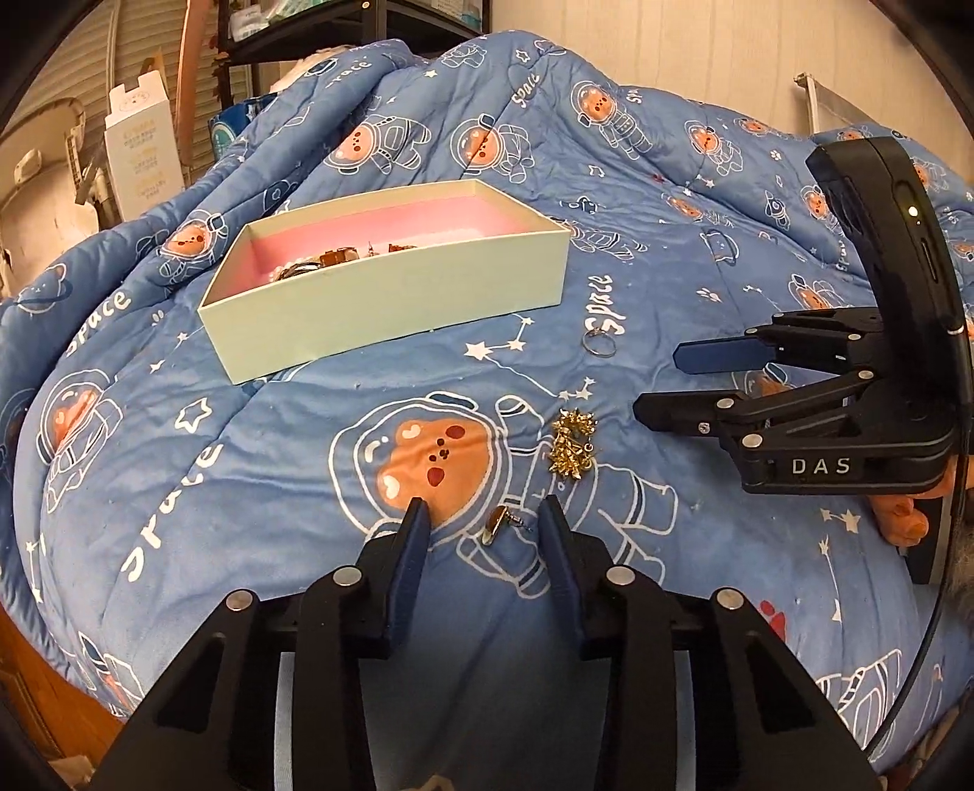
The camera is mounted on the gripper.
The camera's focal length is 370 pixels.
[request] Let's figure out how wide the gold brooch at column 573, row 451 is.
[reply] 1.6 centimetres
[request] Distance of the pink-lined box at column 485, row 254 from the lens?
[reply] 17.6 centimetres
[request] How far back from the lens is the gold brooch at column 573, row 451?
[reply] 13.9 centimetres
